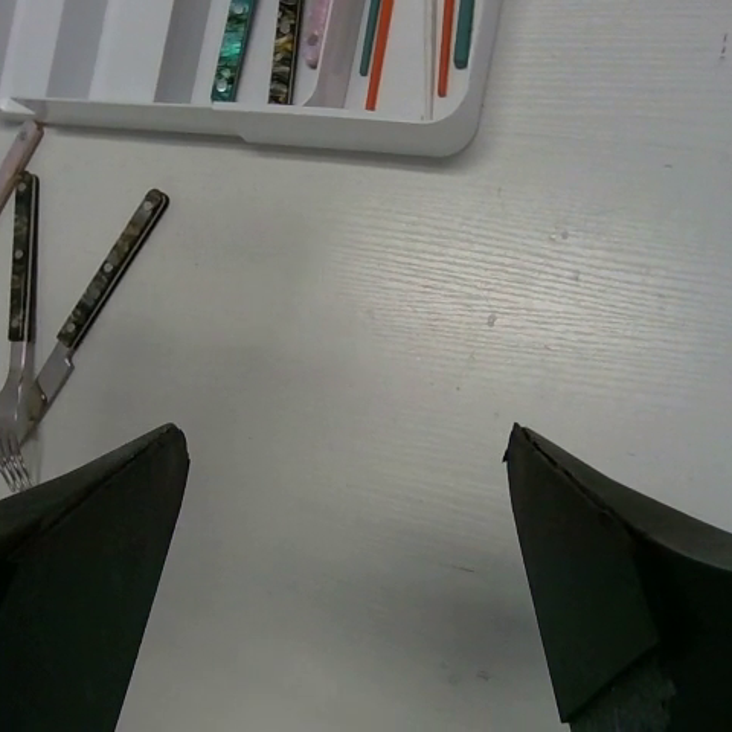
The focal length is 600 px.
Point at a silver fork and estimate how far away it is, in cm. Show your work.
Location: (16, 403)
Edges: (6, 484), (38, 198)
Apparent size = √((38 - 6)² + (484 - 198)²) = 288 px
Actual size ≈ 19.3 cm
Distance = focal length · actual size / apparent size = 600 · 19.3 / 288 = 40.2 cm
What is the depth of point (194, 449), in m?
0.355
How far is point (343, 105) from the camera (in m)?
0.335
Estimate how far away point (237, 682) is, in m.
0.338
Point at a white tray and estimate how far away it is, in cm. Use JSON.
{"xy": [128, 64], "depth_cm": 37.9}
